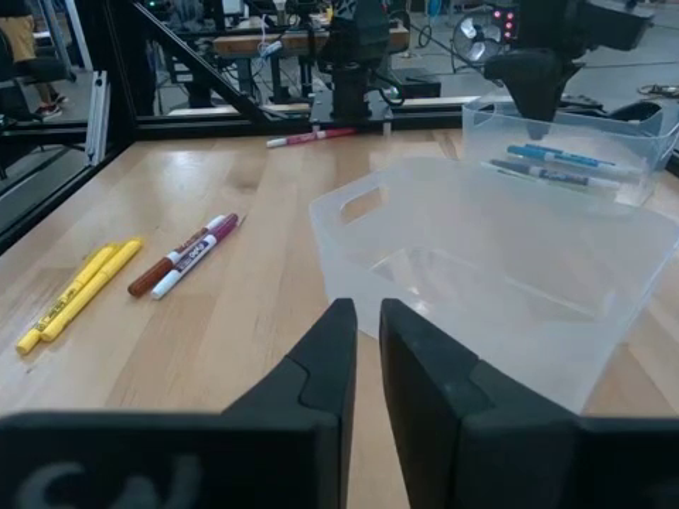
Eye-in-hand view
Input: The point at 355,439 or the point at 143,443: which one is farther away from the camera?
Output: the point at 355,439
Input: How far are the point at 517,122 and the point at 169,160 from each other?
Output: roughly 48 centimetres
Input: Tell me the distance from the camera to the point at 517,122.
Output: roughly 48 centimetres
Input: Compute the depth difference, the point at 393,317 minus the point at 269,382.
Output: roughly 3 centimetres
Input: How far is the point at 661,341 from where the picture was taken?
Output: roughly 32 centimetres
